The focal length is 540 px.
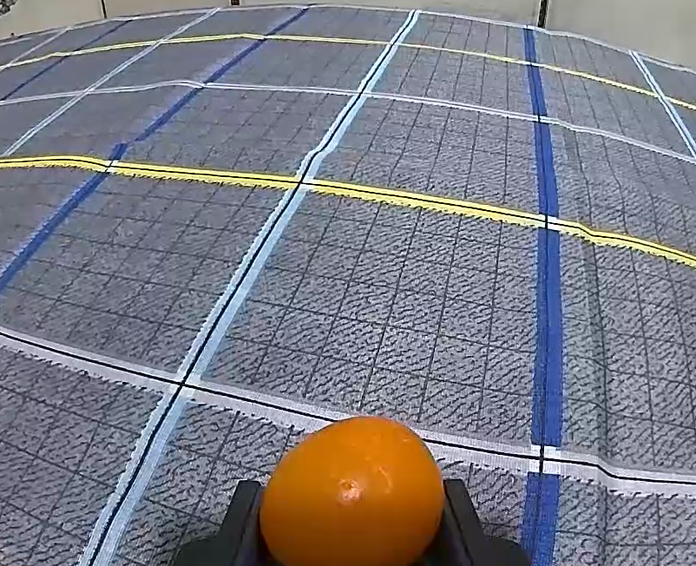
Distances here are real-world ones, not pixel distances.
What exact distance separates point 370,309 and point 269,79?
216 mm

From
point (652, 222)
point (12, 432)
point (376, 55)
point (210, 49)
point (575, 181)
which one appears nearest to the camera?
point (12, 432)

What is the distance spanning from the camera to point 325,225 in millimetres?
203

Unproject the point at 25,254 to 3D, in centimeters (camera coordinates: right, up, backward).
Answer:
(-13.7, 1.6, -19.9)

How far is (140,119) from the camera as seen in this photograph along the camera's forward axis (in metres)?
0.290

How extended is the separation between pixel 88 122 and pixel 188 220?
0.493 feet

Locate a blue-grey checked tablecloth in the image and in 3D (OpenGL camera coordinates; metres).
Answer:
(437,256), at (0.032, 0.010, -0.188)

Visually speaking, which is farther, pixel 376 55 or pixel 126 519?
pixel 376 55

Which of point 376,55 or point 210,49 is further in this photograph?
point 210,49

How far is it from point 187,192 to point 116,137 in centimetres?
8.8

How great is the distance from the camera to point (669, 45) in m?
0.619

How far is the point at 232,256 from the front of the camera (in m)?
0.190

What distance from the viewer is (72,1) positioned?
3.384 feet

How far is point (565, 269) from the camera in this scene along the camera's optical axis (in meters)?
0.183

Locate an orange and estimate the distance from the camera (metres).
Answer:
[351,497], 0.092 metres

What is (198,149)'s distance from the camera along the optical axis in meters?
0.254

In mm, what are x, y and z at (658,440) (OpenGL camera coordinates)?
(90, -42, -130)

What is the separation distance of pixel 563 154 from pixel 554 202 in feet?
0.168

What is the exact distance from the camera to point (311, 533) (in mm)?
92
